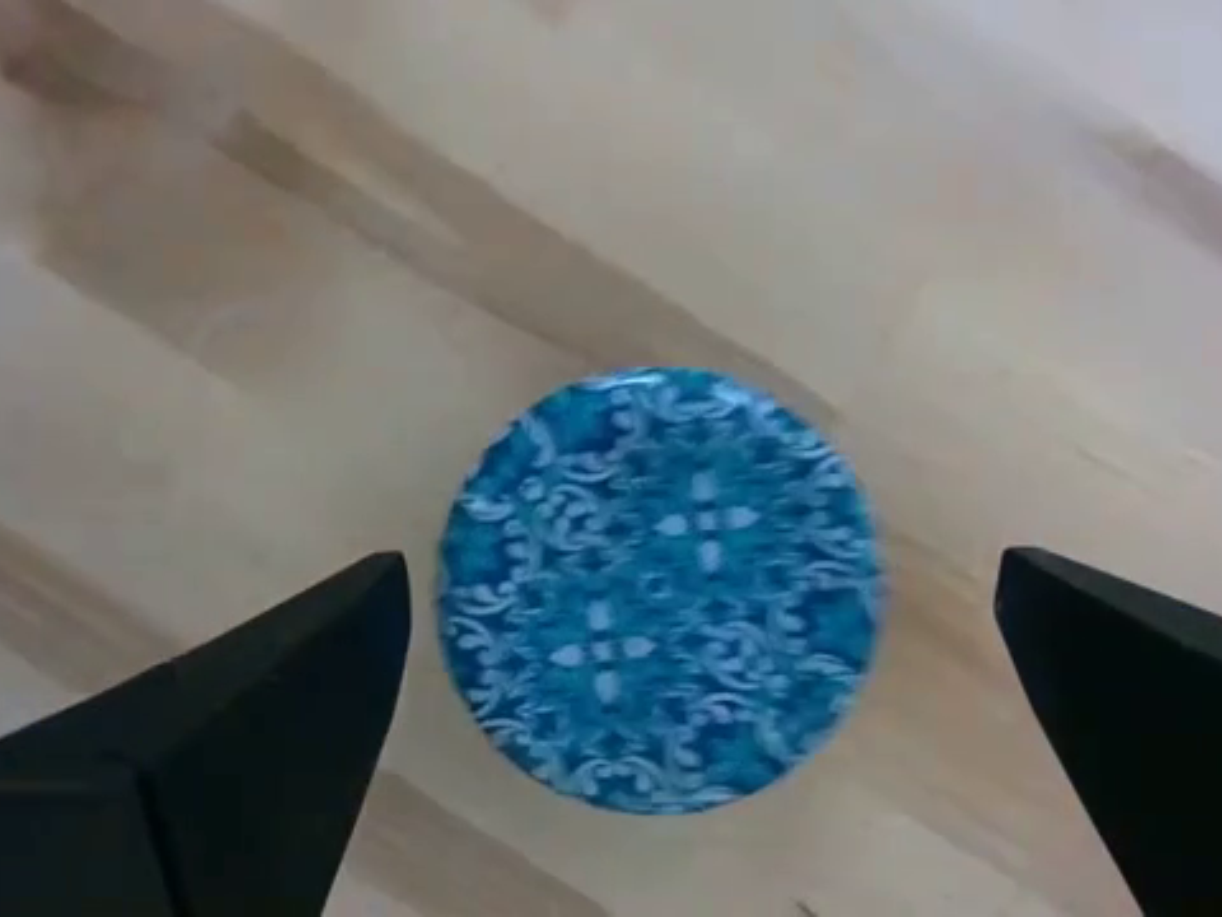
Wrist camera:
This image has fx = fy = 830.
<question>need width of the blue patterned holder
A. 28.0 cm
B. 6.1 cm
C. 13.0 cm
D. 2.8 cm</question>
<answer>B</answer>
